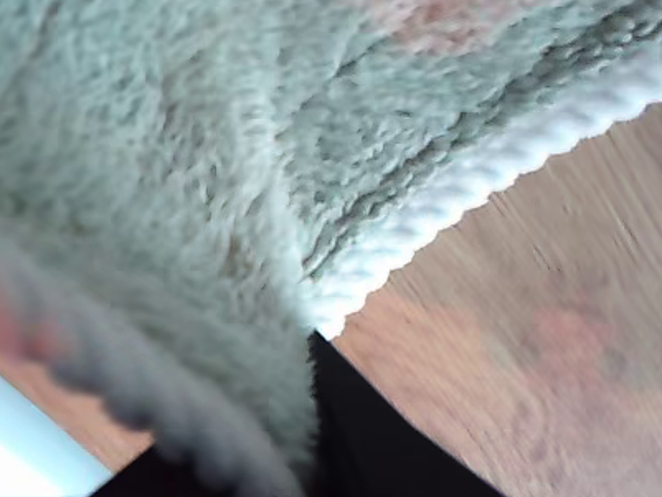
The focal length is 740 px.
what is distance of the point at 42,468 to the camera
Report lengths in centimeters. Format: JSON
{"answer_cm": 24.7}
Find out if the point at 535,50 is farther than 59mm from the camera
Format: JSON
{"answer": true}
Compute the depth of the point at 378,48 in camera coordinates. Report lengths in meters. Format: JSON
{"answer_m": 0.129}
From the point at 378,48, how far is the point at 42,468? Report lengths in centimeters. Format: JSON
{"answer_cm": 19.0}
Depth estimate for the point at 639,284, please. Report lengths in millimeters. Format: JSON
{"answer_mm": 163}
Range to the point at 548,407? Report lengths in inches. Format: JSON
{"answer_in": 7.5}
